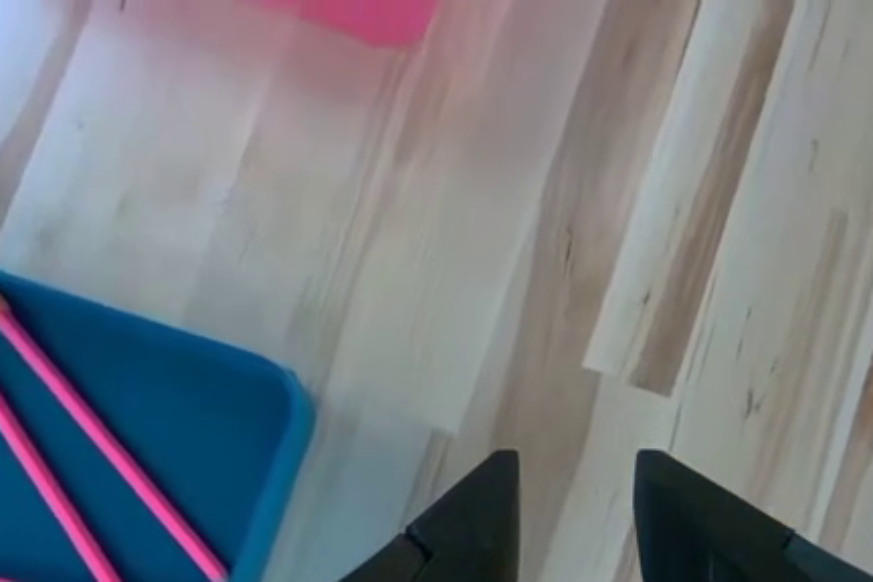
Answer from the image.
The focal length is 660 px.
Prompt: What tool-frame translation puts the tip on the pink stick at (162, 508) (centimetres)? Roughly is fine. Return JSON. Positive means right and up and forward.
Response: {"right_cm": -17, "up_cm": -10, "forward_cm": 15}

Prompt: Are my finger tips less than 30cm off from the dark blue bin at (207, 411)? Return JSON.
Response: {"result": true}

